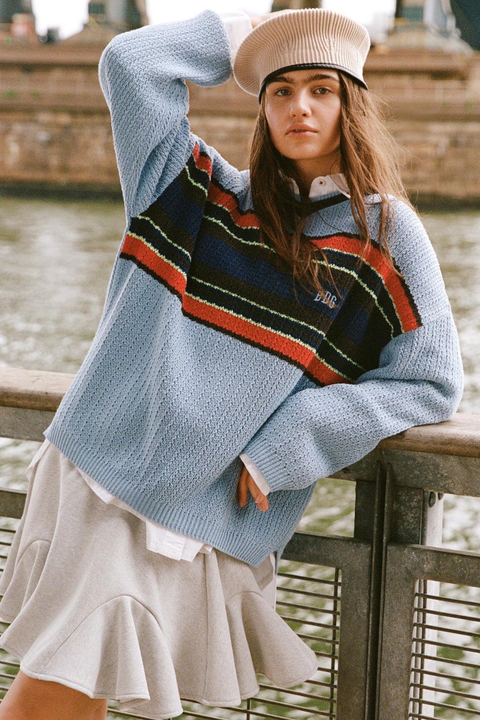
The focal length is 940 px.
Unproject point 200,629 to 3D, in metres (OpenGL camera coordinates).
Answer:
(-0.06, -0.41, -1.44)

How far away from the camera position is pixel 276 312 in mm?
1460

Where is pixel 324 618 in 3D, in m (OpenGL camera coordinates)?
(0.31, -0.94, -3.41)

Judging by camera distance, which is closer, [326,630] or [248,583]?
[248,583]

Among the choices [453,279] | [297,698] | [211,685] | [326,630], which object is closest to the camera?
[211,685]

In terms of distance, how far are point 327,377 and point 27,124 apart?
21638 mm

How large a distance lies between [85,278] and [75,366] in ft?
13.8

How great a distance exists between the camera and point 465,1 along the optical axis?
1112 inches

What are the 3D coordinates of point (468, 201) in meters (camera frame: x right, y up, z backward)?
(4.79, 3.33, -19.72)

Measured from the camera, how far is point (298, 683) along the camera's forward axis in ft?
4.87

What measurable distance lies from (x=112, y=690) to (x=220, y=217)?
0.75 m

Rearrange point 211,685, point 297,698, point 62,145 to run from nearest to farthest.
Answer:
point 211,685 < point 297,698 < point 62,145

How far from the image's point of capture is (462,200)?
1972cm

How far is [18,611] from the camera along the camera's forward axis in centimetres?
150

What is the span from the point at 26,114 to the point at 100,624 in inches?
863

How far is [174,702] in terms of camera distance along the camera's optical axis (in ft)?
4.47

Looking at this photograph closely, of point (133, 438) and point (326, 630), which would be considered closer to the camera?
point (133, 438)

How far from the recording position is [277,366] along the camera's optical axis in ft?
4.73

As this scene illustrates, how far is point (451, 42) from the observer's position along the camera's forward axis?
1034 inches

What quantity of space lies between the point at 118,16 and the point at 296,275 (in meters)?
29.1

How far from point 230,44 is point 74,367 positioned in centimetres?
652

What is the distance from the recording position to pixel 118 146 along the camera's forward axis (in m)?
1.52

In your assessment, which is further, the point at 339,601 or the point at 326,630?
the point at 326,630
